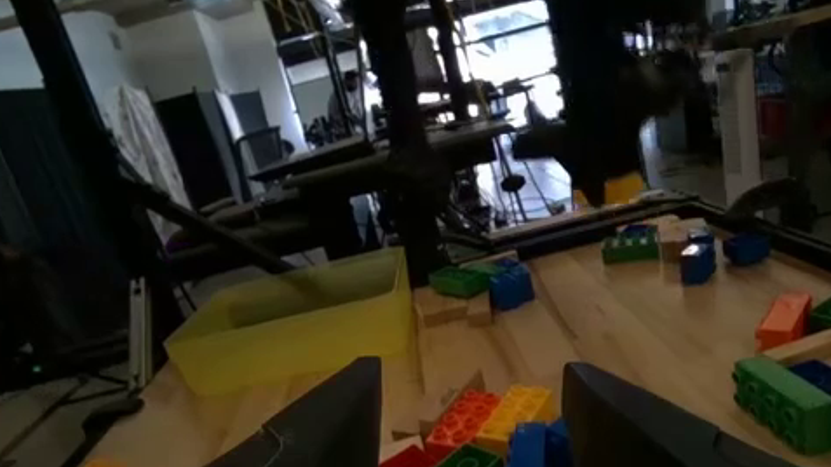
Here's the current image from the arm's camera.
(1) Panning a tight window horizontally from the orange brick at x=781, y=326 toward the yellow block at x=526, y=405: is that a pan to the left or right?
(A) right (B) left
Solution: B
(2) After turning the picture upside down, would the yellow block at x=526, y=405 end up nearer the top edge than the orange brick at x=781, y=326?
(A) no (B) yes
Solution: B
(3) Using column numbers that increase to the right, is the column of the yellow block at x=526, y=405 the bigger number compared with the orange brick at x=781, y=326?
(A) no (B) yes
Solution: A
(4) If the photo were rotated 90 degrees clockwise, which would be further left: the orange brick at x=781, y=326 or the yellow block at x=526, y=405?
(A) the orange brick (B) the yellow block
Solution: B
